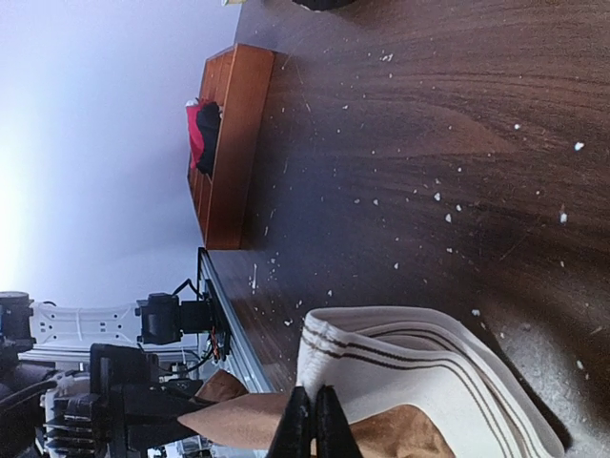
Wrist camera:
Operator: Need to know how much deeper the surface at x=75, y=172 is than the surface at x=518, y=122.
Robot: ~49.0 cm.
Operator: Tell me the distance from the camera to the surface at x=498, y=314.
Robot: ~11.1 cm.
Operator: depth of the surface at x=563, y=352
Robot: ~8.4 cm.
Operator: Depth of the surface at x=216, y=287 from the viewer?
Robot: ~59.2 cm.
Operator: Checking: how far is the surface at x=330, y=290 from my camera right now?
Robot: ~22.9 cm.
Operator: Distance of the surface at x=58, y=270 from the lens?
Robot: ~64.6 cm.
